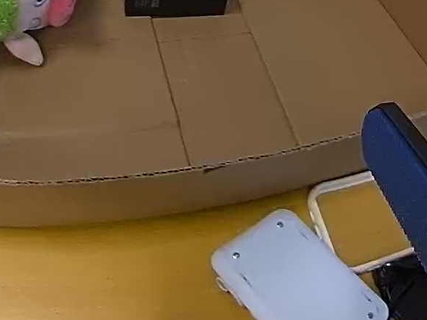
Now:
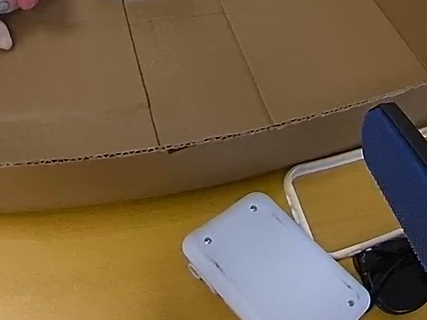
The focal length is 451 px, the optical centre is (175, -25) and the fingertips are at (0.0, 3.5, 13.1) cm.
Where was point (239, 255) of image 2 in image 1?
[265, 269]
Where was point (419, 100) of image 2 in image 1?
out of view
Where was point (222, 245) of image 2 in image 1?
[250, 259]
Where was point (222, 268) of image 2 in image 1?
[249, 281]
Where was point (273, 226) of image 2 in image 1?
[299, 241]
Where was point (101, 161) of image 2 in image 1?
[140, 179]
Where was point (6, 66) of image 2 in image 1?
[37, 82]
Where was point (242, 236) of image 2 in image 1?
[269, 251]
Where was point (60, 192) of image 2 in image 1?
[92, 207]
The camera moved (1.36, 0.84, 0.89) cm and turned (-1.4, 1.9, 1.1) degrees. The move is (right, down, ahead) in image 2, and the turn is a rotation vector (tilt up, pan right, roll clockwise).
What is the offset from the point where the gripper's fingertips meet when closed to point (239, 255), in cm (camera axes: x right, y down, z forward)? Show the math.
In image 1: (265, 269)
Lens distortion: too large to triangulate
Depth by eye ≈ 22.0 cm
Right of the camera ≈ 3.6 cm
Down from the camera ≈ 16.0 cm
Offset = (right, down, depth) - fingertips = (3.6, 16.0, 22.0) - (0.0, 3.5, 13.1) = (3.6, 12.5, 8.9) cm
Is that point where the fingertips would close? no
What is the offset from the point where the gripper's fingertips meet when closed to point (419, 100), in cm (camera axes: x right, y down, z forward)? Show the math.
In image 1: out of view, so can't triangulate
Depth by eye ≈ 27.4 cm
Right of the camera ≈ 17.1 cm
Down from the camera ≈ 8.8 cm
Offset = (right, down, depth) - fingertips = (17.1, 8.8, 27.4) - (0.0, 3.5, 13.1) = (17.1, 5.3, 14.3) cm
Is that point where the fingertips would close? no
